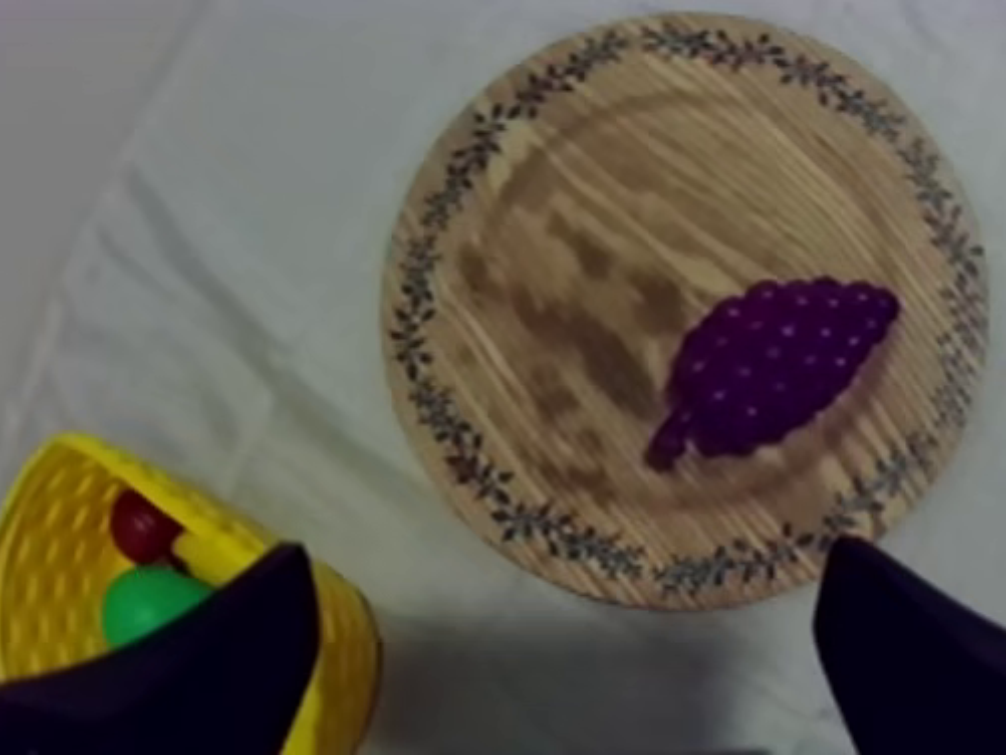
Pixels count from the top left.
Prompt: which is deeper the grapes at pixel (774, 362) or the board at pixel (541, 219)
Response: board

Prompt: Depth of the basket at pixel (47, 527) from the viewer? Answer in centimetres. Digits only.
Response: 39.2

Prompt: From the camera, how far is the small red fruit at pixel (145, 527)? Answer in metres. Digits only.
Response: 0.422

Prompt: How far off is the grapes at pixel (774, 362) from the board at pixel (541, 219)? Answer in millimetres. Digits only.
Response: 156

